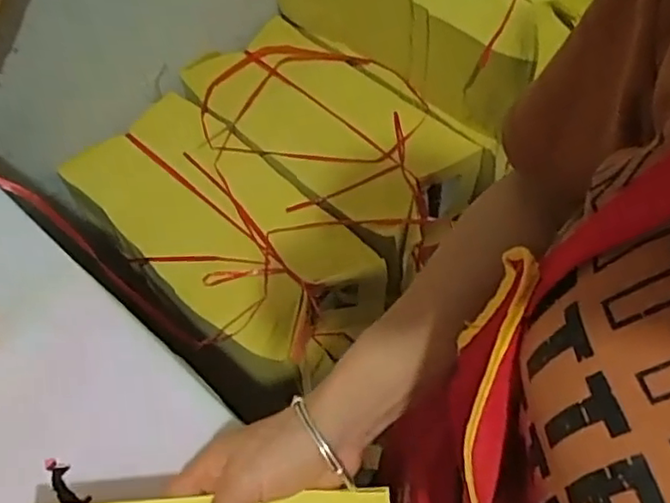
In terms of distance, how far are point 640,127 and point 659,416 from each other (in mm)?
128

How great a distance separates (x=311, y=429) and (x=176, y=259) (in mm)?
565

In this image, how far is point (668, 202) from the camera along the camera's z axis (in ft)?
0.564

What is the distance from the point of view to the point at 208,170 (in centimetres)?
94.9

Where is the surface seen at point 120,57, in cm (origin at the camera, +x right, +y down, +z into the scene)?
(-33.8, -30.5, 99.6)

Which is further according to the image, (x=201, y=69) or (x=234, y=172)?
(x=201, y=69)

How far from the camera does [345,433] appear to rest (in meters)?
0.344

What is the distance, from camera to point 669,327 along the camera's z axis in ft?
0.562

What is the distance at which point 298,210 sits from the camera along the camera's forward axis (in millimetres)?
904

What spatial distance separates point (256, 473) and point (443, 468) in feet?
0.412

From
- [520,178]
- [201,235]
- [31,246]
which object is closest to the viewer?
[520,178]

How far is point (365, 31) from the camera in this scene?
1.205 m

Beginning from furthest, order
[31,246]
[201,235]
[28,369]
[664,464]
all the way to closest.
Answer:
[201,235]
[31,246]
[28,369]
[664,464]

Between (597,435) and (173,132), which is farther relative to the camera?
(173,132)

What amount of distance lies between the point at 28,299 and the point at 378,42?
0.901 m

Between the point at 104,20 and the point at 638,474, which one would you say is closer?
the point at 638,474

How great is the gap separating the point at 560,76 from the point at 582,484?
7.87 inches

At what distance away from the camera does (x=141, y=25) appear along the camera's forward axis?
3.377 feet

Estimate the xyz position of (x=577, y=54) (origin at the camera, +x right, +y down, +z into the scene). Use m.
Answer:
(0.112, -0.091, 0.292)

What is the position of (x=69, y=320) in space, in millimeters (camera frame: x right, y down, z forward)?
(-207, 54, 491)

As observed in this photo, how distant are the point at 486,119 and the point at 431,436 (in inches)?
24.75

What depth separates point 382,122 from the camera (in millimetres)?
1047

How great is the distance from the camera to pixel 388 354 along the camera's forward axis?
1.163 ft
